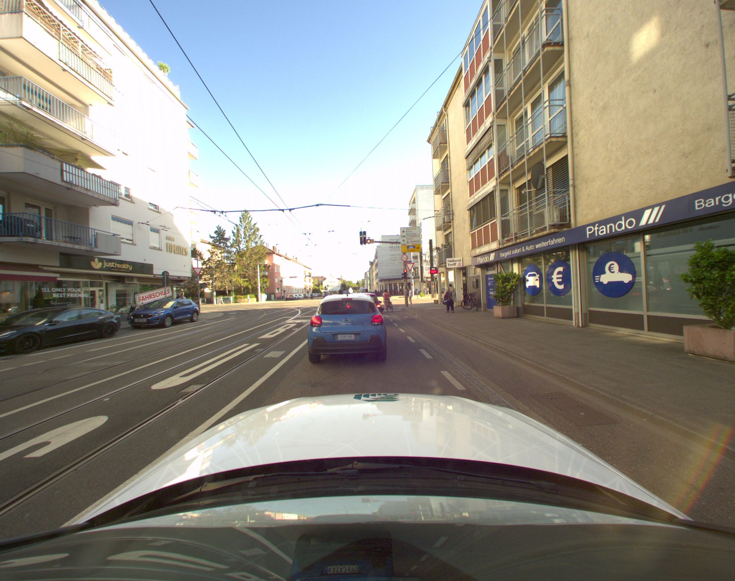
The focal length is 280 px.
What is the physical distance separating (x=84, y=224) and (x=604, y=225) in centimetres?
2333

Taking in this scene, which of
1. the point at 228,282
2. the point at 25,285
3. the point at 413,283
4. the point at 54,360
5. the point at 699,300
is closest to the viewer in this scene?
the point at 699,300

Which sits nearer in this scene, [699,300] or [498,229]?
[699,300]

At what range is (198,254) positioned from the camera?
59427mm

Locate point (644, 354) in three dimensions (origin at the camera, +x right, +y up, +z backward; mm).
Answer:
(4966, -1186, -5031)

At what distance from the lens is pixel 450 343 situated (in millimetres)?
7706

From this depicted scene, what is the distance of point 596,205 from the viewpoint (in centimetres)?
755

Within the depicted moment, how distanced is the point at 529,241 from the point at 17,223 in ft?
65.8

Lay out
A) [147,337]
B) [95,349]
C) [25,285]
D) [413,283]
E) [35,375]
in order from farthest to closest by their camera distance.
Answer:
1. [413,283]
2. [25,285]
3. [147,337]
4. [95,349]
5. [35,375]

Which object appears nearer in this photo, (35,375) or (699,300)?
(699,300)

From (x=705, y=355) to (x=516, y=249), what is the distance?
6.55 meters

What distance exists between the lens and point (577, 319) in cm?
825

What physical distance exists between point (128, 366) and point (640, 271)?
11922 mm

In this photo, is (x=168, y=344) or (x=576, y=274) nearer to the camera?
(x=576, y=274)

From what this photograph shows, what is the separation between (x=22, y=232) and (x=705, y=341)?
21115mm

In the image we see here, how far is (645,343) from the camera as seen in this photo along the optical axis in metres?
5.77

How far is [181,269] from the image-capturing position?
2311 cm

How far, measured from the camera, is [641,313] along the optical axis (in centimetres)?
653

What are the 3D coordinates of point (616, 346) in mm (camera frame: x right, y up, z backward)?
(4996, -1174, -5647)

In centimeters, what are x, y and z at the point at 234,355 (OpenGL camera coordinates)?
(-345, -164, -684)

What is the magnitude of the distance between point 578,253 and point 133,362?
1223 cm

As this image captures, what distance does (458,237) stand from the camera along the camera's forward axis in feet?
59.1

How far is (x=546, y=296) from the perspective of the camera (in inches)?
388
